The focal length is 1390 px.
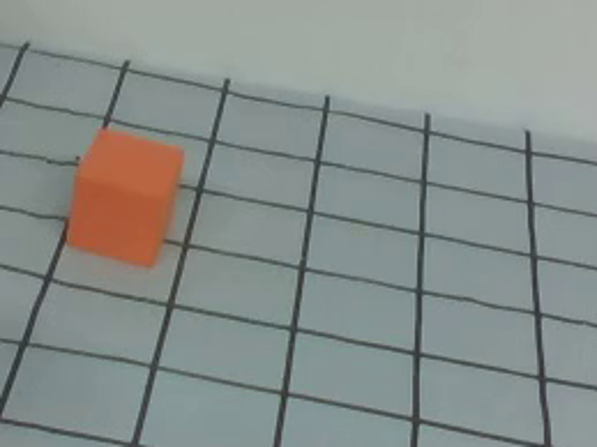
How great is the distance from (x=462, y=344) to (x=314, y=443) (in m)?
0.084

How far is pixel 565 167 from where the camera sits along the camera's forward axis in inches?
24.94

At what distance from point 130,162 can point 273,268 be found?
0.225ft

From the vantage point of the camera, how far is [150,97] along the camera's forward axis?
24.20 inches

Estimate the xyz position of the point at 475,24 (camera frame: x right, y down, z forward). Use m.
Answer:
(0.076, -0.086, 0.625)

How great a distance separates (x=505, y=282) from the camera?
556 mm

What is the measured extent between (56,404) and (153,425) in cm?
3.3

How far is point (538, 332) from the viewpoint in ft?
1.753

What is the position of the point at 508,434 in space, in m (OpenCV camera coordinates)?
(0.073, 0.073, 0.486)

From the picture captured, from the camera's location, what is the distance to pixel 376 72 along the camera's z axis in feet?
2.101

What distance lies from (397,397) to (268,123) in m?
0.170

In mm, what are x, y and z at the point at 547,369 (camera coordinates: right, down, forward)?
(91, 54, 519)

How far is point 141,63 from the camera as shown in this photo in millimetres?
638

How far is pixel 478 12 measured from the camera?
62.2cm

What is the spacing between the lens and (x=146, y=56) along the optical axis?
0.637 metres

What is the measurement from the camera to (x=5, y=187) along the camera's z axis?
54.0 cm

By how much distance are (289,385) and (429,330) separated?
2.64 inches

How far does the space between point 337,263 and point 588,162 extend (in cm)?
15.3
